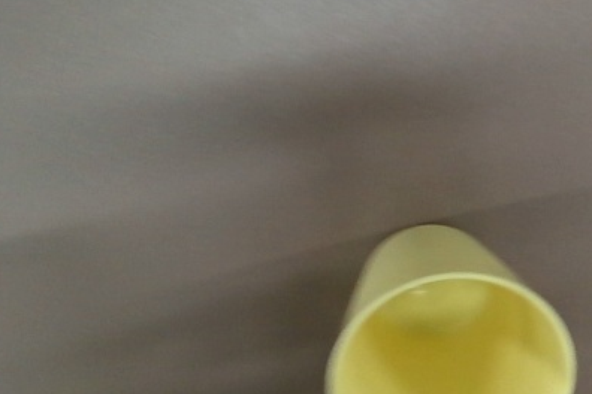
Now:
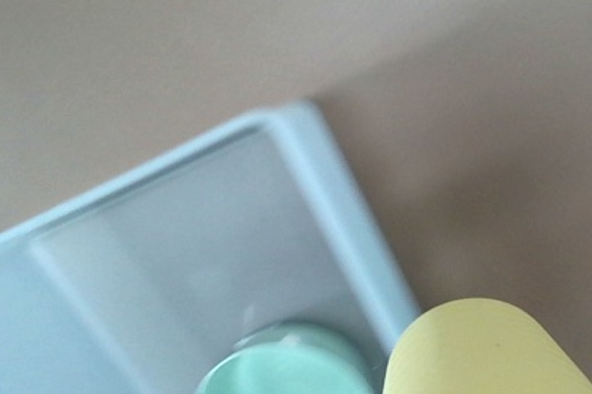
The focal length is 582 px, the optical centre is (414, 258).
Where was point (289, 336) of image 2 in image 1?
out of view
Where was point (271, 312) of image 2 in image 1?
out of view
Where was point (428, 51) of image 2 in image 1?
[15, 245]
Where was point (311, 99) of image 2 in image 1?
out of view
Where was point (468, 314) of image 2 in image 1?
moved
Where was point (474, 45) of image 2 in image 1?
[85, 249]
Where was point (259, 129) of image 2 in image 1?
out of view
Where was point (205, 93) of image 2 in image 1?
out of view
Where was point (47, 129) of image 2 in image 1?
out of view
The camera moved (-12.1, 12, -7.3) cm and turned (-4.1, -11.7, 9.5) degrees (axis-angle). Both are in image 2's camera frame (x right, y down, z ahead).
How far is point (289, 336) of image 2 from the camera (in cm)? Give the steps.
In image 1: out of view, so can't triangulate
Estimated depth ≈ 40.1 cm
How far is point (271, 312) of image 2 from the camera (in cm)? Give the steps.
In image 1: out of view, so can't triangulate
Estimated depth ≈ 40.8 cm
